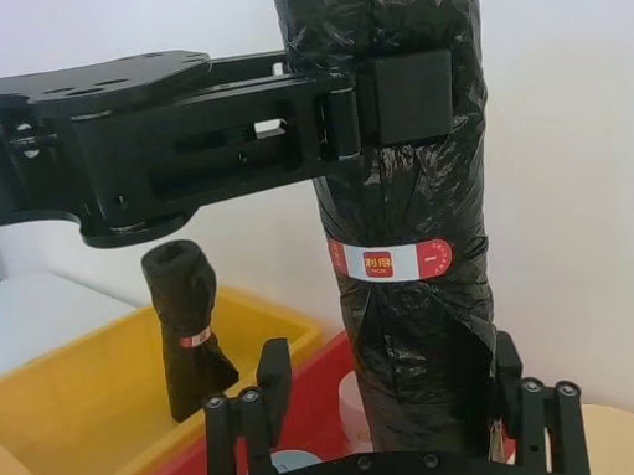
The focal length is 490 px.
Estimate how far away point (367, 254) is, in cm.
12.0
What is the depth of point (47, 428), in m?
0.41
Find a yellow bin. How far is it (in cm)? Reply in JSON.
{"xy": [75, 424], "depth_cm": 42.4}
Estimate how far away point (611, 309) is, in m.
0.34
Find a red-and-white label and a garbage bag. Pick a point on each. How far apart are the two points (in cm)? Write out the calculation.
Red-and-white label: at (428, 258), depth ≈ 12.0 cm
Garbage bag: at (422, 335), depth ≈ 13.1 cm
Offset in the image plane ≈ 2.1 cm
Depth offset = 13.1 - 12.0 = 1.1 cm
Distance = √(offset in the image plane² + depth offset²) = √(2.1² + 1.1²) = 2.4 cm
